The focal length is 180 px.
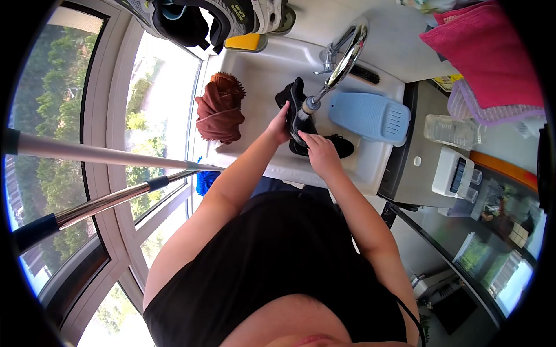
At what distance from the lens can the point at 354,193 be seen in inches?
17.09

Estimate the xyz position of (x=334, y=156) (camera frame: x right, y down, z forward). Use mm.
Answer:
(149, -34, 469)

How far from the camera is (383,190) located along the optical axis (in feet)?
2.259

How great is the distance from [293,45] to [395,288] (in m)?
0.705

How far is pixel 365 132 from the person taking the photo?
624mm

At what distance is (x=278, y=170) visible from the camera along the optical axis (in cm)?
62.5

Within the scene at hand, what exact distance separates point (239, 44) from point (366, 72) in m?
0.434

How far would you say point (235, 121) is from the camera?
58.3 cm

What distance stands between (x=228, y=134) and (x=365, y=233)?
50.7 centimetres

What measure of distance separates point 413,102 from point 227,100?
2.323 feet

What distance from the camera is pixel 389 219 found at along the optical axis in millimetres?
1567

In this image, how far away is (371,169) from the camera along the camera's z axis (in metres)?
0.627

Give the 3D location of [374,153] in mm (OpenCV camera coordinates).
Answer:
(386, -62, 645)

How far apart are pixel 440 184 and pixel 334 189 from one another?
1.988 feet

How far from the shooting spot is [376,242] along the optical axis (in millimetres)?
352

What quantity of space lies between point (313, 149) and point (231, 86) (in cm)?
34.8

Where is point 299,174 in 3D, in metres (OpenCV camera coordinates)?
(0.072, 0.020, 0.630)

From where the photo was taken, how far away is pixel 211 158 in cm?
60.6
